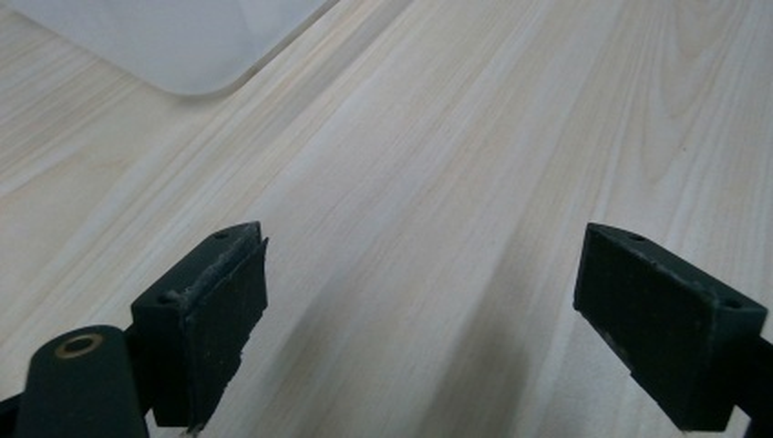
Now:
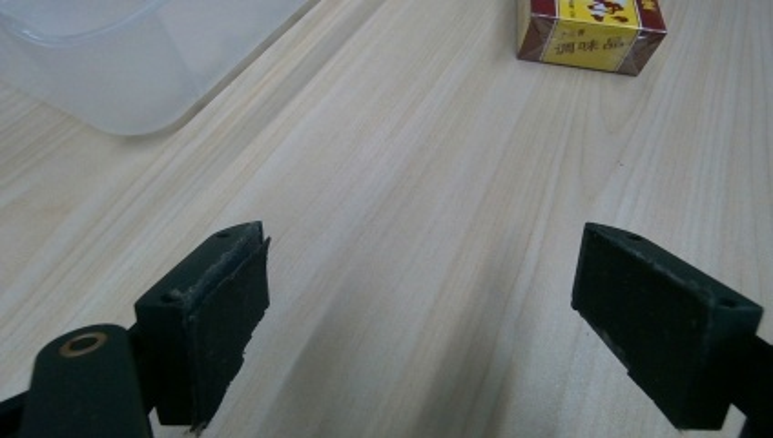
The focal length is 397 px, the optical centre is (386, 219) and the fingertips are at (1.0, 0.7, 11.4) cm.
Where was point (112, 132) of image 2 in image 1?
[169, 90]
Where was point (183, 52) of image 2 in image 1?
[247, 11]
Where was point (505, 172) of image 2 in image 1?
[564, 151]
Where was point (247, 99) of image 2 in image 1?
[301, 65]
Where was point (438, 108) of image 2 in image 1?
[495, 84]
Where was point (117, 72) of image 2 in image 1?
[186, 25]
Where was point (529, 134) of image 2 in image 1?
[589, 113]
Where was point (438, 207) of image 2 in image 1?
[496, 181]
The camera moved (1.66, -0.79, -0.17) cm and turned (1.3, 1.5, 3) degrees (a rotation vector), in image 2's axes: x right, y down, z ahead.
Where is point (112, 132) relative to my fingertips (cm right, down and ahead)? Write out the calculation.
Match in image 1: (169, 90)
Lens distortion: small
Without the rotation = (169, 90) rotated by (-1.3, -1.5, -3) degrees = (151, 110)
Disparity in x = 151 - 112 = 39 px
Pixels from centre = 151 - 386 = -235 px
Depth = (focal length * move right - pixels from centre * move ahead) / disparity = (397 * 1.66 - (-235) * (-0.17)) / 39 = (659.02 - 39.95) / 39 = 619.07 / 39 = 15.9 cm
Right of the camera = (x - centre x) * depth / focal length = (112 - 386) * 15.9 / 397 = -11.0 cm
Down from the camera = (y - centre y) * depth / focal length = (132 - 219) * 15.9 / 397 = -3.5 cm
Offset = (right, down, depth) - fingertips = (-11.0, -3.5, 15.9) - (1.0, 0.7, 11.4) = (-12.0, -4.2, 4.5) cm
Between the fingers? no
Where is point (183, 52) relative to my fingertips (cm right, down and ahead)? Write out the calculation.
Match in image 1: (247, 11)
Lens distortion: small
Without the rotation = (247, 11) rotated by (-1.3, -1.5, -3) degrees = (226, 28)
Disparity in x = 226 - 183 = 43 px
Pixels from centre = 226 - 386 = -160 px
Depth = (focal length * move right - pixels from centre * move ahead) / disparity = (397 * 1.66 - (-160) * (-0.17)) / 43 = (659.02 - 27.2) / 43 = 631.82 / 43 = 14.7 cm
Right of the camera = (x - centre x) * depth / focal length = (183 - 386) * 14.7 / 397 = -7.5 cm
Down from the camera = (y - centre y) * depth / focal length = (52 - 219) * 14.7 / 397 = -6.2 cm
Offset = (right, down, depth) - fingertips = (-7.5, -6.2, 14.7) - (1.0, 0.7, 11.4) = (-8.5, -6.9, 3.3) cm
Between the fingers? no
